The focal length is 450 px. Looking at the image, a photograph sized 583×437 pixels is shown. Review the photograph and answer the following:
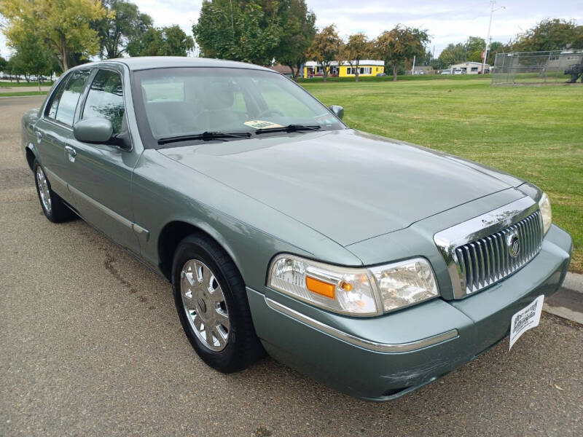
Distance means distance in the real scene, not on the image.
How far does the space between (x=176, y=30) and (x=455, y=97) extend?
56.7m

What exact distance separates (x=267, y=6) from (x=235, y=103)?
183 ft

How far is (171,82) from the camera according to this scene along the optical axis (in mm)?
3080

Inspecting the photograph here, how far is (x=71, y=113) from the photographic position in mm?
3818

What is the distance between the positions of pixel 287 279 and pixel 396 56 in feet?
202

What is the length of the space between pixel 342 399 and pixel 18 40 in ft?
148

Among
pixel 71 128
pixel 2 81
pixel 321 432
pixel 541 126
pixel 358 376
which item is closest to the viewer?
pixel 358 376

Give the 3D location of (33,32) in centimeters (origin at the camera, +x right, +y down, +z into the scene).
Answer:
(-2236, -1611, 3909)

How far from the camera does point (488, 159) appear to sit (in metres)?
7.03

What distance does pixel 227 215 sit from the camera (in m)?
2.07

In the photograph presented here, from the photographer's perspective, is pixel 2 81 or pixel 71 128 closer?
pixel 71 128

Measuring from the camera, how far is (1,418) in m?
2.09

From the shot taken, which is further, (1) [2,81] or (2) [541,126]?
(1) [2,81]

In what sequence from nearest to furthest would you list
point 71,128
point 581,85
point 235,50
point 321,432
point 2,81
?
point 321,432 → point 71,128 → point 581,85 → point 235,50 → point 2,81

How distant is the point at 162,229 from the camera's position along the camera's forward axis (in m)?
2.51

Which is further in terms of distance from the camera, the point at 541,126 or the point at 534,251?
the point at 541,126

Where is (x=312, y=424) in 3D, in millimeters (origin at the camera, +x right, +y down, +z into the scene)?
(95, 940, 2062)

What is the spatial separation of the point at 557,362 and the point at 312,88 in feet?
122

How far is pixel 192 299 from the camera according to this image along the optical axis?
8.09 ft

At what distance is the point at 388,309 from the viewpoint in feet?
5.65

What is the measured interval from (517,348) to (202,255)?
1.87 meters

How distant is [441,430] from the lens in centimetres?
202

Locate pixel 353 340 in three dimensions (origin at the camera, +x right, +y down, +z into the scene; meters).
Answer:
(0.23, 0.44, 1.64)
